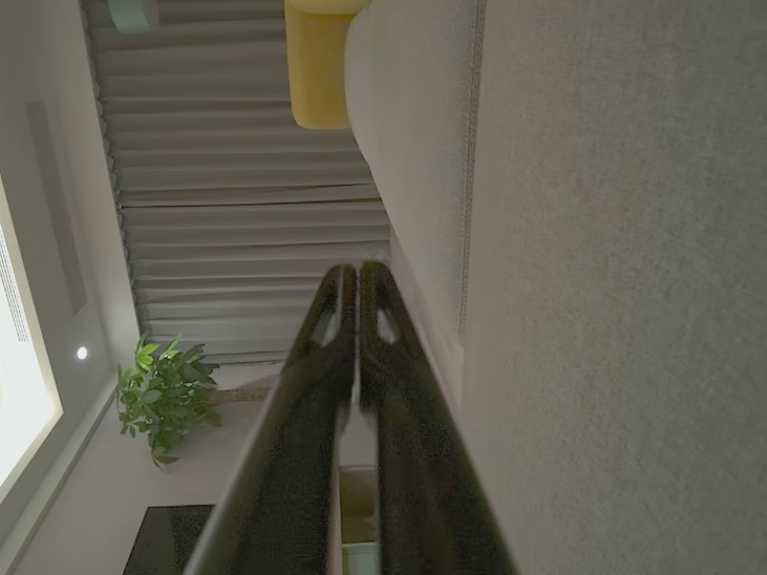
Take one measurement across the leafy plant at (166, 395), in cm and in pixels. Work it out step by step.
Actual span ~ 74.2 cm
Edges: (163, 351), (172, 462)
Span in the image = sqrt((172 - 163)**2 + (462 - 351)**2) = 111 px
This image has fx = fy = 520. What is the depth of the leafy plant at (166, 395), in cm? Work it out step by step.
Depth = focal length * actual span / span in the image = 520 * 74.2 / 111 = 347.6 cm
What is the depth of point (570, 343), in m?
0.233
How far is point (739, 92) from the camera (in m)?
0.138
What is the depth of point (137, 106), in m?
3.745
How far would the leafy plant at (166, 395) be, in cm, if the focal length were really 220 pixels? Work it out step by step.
Depth = focal length * actual span / span in the image = 220 * 74.2 / 111 = 147.1 cm
